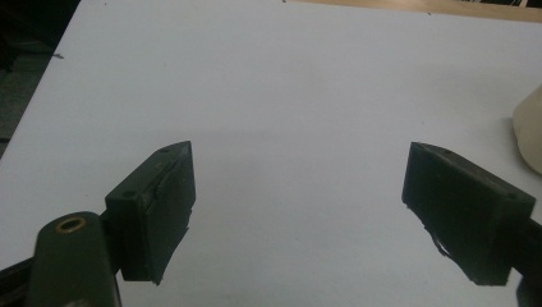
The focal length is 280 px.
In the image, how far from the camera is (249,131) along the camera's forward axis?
198mm

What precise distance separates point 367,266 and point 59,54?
26.7cm

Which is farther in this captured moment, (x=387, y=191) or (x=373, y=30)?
(x=373, y=30)

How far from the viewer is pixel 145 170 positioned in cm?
7.6

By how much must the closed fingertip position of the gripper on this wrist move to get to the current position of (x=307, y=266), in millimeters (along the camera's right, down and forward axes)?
(9, 58, 35)

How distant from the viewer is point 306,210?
0.548ft

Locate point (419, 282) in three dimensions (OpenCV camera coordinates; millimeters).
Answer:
(82, 71, 151)

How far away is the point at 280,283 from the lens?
0.458 feet

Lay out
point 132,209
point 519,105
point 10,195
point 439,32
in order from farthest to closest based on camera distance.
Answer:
point 439,32 → point 519,105 → point 10,195 → point 132,209

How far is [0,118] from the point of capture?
1.08 metres

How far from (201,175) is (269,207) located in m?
0.05

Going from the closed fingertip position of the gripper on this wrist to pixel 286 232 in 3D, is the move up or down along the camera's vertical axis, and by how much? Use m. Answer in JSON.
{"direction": "down", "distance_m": 0.042}

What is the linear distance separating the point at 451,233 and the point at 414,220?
0.341ft

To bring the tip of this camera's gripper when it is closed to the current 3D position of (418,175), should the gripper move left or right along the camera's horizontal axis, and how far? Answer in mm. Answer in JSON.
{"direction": "right", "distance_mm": 40}

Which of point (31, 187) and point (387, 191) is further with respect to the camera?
point (387, 191)

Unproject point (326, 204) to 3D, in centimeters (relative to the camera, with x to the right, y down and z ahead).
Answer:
(3.4, 3.1, 17.2)

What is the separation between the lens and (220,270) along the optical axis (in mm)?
139

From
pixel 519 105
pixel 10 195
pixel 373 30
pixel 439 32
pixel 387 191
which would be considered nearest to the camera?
pixel 10 195

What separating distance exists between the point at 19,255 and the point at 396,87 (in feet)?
0.94

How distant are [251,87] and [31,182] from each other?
6.06 inches

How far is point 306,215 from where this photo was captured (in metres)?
0.17

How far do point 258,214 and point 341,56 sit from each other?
0.618 ft

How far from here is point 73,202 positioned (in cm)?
14.8

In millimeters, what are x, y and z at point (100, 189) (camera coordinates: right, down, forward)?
(-96, 20, 154)

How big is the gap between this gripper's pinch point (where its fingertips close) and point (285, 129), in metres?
0.09

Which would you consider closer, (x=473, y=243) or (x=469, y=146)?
(x=473, y=243)

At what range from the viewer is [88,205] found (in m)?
0.15
